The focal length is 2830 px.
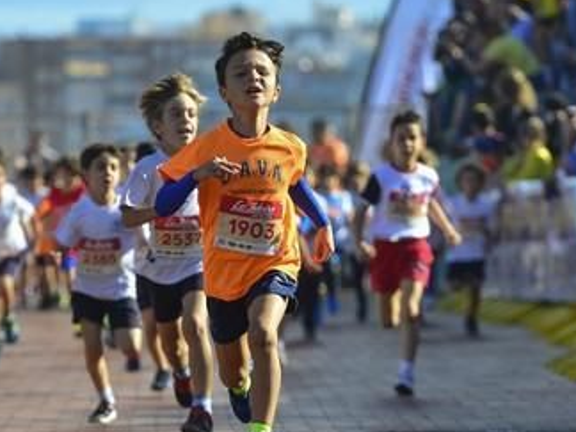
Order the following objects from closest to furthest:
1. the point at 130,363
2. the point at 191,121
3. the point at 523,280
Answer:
the point at 191,121, the point at 130,363, the point at 523,280

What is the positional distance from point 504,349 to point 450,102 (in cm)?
1141

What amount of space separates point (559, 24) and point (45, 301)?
9674 millimetres

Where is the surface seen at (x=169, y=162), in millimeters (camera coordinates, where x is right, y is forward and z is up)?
(-544, 13051, 246)

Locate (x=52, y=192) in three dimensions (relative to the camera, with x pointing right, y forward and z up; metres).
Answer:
(-2.36, 28.48, 0.23)

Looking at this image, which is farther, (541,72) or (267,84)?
(541,72)

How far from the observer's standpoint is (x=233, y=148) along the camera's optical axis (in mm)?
13013

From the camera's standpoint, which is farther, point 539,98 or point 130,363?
point 539,98

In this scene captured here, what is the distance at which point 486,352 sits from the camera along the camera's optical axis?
23831mm

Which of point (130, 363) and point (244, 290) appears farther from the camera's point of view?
point (130, 363)

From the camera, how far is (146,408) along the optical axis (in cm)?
1772

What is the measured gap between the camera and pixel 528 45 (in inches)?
1236

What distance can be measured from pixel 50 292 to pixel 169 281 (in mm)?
21482

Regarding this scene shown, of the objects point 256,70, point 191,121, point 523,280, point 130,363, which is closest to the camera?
point 256,70

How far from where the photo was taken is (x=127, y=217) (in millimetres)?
14219

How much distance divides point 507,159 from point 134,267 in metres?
12.4

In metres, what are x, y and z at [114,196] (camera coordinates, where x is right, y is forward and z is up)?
(-1.10, 17.99, 0.12)

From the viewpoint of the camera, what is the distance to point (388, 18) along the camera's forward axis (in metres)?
40.9

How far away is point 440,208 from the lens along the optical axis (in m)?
18.9

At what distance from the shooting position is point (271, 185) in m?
13.1

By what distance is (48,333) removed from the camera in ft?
96.2

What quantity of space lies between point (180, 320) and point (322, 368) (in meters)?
6.09

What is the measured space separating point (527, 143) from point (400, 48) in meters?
13.8
